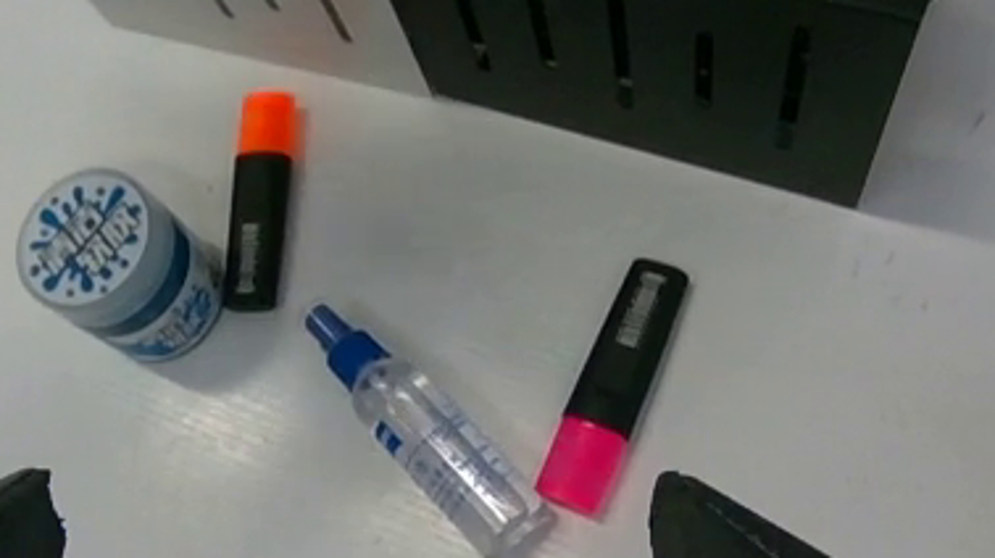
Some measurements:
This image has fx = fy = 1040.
(1) What is the forward (approach-axis) distance from the jaw tips to the orange highlighter @ column 261, row 193?
1) 41.4cm
2) 27.8cm
Solution: 2
(2) What is the forward (approach-axis) distance from the jaw tips to the pink highlighter @ column 612, row 385?
1) 16.9cm
2) 29.7cm
Solution: 1
(3) Which side would I find the pink highlighter @ column 612, row 385 on relative to my fingers, left or right?
1) left
2) right
Solution: 2
(4) Before grasping the orange highlighter @ column 261, row 193, should you move the gripper right?
1) Yes
2) No
Solution: 2
